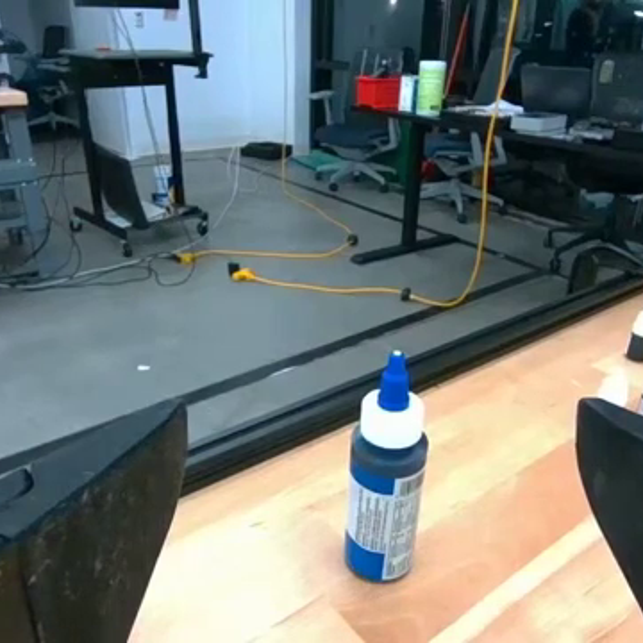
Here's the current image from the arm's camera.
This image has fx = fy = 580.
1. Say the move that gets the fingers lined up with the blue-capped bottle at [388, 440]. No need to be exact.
Relative to where the gripper currently aims, the blue-capped bottle at [388, 440] lies 1 centimetre to the right and 7 centimetres down.
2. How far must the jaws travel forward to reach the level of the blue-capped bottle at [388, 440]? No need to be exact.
Ignoring sideways offset, the blue-capped bottle at [388, 440] is ahead of the fingertips along the approach axis by 12 centimetres.
